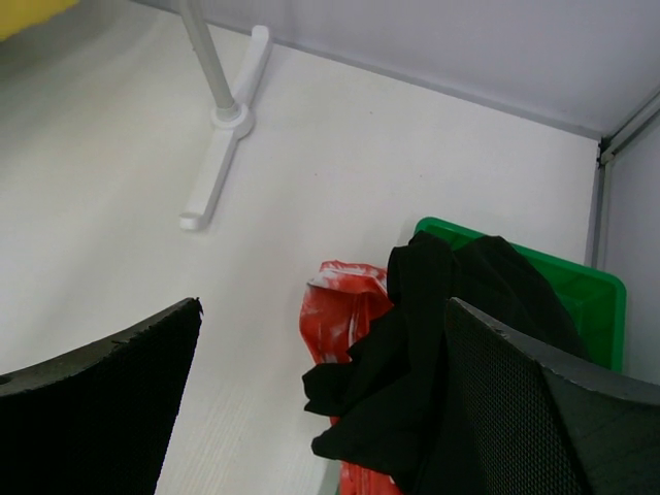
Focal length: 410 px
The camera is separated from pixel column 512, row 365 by 9.6 centimeters.
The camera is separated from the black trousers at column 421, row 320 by 24.4 centimeters.
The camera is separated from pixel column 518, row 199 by 56.9 centimeters.
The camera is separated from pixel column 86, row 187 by 55.2 centimeters.
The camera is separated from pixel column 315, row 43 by 68.3 centimeters.
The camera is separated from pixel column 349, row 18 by 62.0 centimeters.
